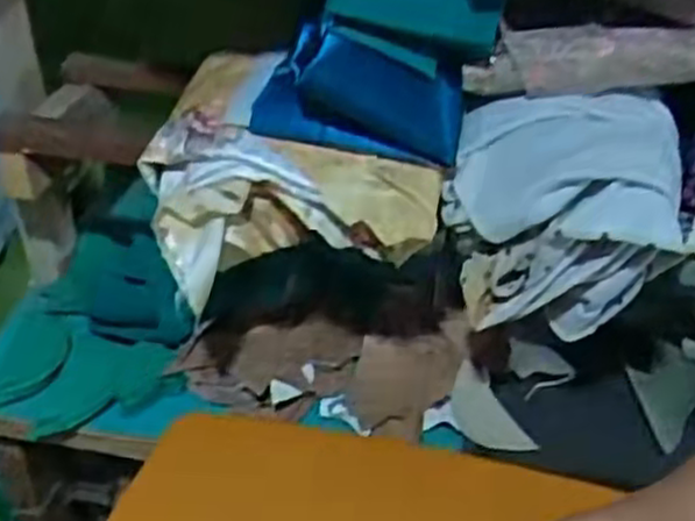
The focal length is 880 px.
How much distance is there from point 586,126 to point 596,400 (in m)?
0.35

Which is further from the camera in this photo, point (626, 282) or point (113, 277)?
point (113, 277)

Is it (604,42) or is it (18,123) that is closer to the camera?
(604,42)

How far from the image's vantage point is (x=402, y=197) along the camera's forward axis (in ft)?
2.35

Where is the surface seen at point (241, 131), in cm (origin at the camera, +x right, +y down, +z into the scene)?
(-8.6, -10.5, 72.4)

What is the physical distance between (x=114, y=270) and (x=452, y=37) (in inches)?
20.15

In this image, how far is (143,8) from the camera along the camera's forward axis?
114.1cm

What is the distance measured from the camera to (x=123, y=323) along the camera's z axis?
0.96 meters

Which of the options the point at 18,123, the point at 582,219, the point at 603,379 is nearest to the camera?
the point at 582,219

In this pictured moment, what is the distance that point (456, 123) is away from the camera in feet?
2.36

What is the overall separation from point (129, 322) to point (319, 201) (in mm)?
344

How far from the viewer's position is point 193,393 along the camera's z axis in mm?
912

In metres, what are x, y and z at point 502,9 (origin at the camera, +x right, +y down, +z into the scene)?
(0.120, -0.195, 0.683)

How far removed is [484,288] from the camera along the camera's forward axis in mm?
735

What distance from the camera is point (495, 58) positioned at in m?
0.70

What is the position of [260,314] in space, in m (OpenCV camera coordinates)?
(-0.099, 0.062, 1.007)

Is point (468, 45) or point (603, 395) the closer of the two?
point (468, 45)

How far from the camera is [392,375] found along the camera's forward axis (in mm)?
930

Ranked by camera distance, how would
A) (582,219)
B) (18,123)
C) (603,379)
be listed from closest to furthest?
(582,219) < (18,123) < (603,379)

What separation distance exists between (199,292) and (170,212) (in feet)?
0.23

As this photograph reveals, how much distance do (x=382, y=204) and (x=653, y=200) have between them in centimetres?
20.8

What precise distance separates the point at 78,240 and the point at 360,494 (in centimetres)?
50.9

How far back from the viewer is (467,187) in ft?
2.35
